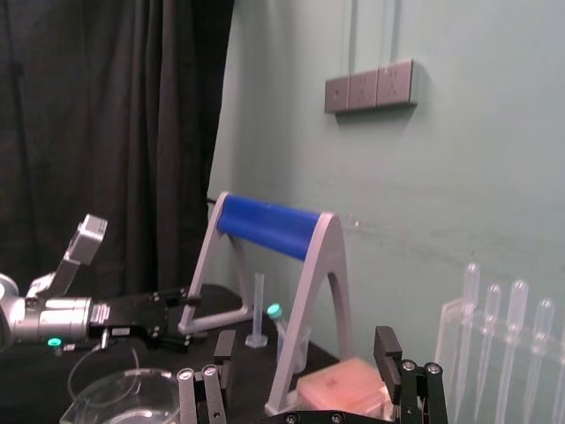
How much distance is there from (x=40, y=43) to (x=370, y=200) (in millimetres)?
1086

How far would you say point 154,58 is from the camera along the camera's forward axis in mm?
1016

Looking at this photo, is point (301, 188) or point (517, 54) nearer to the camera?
point (517, 54)

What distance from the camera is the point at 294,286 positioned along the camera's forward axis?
45.34 inches

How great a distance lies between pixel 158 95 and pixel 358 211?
678 mm

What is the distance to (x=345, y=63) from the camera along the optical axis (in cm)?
92.6

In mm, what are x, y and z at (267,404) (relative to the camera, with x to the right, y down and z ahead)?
(-24, 253, 468)

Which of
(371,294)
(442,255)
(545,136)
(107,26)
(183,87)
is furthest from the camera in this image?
(107,26)

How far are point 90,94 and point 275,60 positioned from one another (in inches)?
24.36

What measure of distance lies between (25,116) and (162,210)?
53.4cm

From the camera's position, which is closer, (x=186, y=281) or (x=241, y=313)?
(x=241, y=313)

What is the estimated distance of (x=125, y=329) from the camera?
1.478 feet

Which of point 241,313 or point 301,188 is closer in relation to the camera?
point 241,313

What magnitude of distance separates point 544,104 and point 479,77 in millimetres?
129

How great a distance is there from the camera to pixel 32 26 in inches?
40.54

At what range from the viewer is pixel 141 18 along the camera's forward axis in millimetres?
1037

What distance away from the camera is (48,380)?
19.99 inches

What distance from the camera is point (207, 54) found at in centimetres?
120.3

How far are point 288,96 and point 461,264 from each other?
2.392ft

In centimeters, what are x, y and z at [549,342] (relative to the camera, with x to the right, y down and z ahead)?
(25.7, 12.2, 33.6)

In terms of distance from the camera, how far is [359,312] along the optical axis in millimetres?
926

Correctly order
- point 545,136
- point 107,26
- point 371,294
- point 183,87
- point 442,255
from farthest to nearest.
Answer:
point 107,26
point 183,87
point 371,294
point 442,255
point 545,136

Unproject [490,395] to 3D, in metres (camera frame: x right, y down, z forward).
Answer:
(0.394, 0.343, 0.664)
